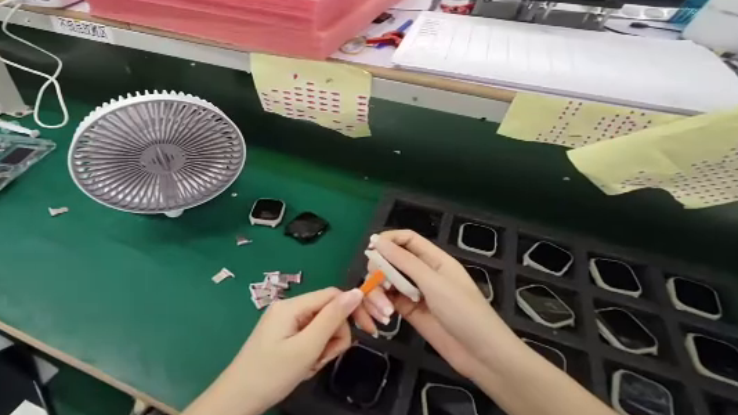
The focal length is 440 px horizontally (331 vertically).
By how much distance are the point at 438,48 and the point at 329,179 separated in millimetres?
277

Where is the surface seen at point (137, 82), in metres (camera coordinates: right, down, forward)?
(-0.617, -0.434, 1.041)

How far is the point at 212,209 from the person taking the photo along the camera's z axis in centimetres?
53.5

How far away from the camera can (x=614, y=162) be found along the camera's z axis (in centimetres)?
44.1

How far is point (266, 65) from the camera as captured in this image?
1.447ft

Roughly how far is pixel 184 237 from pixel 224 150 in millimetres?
158

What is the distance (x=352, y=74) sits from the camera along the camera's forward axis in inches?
16.47

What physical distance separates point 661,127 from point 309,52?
0.311 meters

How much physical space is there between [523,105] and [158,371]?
443 millimetres

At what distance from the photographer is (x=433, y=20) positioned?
0.509m

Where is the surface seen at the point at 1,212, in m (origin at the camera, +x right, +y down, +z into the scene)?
(-0.436, 0.016, 0.475)

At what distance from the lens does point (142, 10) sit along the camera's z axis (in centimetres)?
40.6

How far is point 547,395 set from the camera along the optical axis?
1.050 feet

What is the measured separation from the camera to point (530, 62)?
0.438 meters

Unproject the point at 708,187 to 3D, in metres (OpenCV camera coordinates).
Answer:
(0.287, -0.029, 0.441)

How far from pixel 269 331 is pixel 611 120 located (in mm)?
353

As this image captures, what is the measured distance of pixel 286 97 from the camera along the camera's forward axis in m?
0.474
